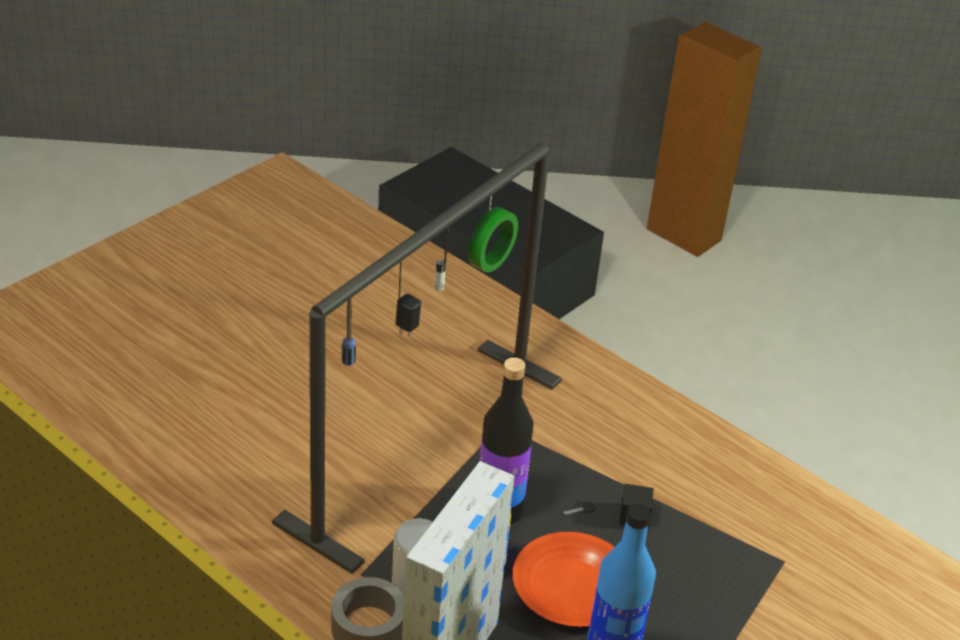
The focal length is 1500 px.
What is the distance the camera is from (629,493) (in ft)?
7.685

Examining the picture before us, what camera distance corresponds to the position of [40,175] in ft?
15.155

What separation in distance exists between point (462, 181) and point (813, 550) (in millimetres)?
2207

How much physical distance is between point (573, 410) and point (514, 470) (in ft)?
1.058

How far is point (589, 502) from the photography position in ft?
7.814

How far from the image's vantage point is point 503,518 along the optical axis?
6.609 feet

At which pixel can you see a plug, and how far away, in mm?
(408, 313), 2158 mm

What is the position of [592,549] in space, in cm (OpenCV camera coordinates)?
(17.2, 35.1, 229.0)

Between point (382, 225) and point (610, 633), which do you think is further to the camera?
point (382, 225)

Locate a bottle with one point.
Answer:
[624, 583]

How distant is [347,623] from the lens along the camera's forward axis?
2.107 meters

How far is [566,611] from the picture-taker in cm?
220.5

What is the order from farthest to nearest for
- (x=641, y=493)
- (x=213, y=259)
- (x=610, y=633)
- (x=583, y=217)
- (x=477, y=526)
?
(x=583, y=217) → (x=213, y=259) → (x=641, y=493) → (x=610, y=633) → (x=477, y=526)

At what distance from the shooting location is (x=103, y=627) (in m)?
2.025

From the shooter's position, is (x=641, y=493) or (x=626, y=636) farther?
(x=641, y=493)

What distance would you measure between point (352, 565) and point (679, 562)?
1.644 ft

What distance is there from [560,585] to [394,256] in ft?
1.850

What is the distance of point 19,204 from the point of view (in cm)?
449.5

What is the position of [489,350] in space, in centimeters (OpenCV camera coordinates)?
(1.7, 5.4, 264.3)
